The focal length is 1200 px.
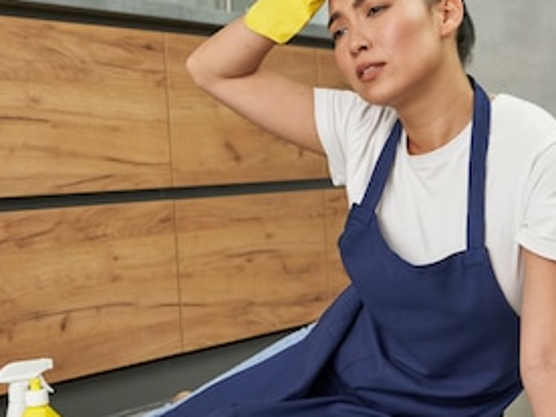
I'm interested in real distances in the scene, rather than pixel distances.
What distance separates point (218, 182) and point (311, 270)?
1.60ft

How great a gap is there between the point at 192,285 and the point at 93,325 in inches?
14.7

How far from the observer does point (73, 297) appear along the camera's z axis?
8.41ft

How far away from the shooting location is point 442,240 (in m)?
1.73

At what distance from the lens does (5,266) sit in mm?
2395

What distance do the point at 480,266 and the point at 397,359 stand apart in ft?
0.83

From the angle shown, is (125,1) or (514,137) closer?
(514,137)

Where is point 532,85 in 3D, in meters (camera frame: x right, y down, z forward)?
(0.85, -0.41, 4.13)

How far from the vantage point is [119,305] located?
8.85ft

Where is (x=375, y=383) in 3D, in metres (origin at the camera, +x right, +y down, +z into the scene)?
(0.15, 0.27, 1.87)

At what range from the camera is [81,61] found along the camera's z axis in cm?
261

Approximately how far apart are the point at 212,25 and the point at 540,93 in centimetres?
151

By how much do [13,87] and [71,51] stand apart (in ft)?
0.66

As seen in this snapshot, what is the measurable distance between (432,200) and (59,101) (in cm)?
108

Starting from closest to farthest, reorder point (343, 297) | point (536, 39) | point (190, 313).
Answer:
point (343, 297)
point (190, 313)
point (536, 39)

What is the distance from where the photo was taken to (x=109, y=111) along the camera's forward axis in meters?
2.69

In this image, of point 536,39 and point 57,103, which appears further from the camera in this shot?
point 536,39

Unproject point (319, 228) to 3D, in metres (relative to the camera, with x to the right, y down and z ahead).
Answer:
(0.12, 0.06, 3.42)

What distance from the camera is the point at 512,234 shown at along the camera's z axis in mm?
1664

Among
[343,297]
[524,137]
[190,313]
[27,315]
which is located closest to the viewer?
[524,137]

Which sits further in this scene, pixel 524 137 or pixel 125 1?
pixel 125 1

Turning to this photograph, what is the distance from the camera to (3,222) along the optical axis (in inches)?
94.4

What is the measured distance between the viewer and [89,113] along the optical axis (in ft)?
8.61
